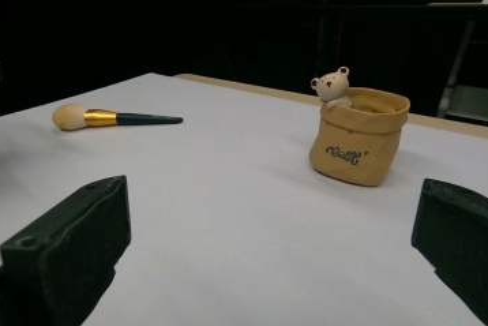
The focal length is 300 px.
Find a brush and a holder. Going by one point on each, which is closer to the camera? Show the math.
Brush: at (113, 117), depth: about 43.9 cm
Holder: at (359, 135), depth: about 26.4 cm
Comparison: 26.4 < 43.9
Closer to the camera: holder
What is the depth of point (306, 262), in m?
0.22
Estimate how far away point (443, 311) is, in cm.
17.9
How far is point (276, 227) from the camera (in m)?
0.25
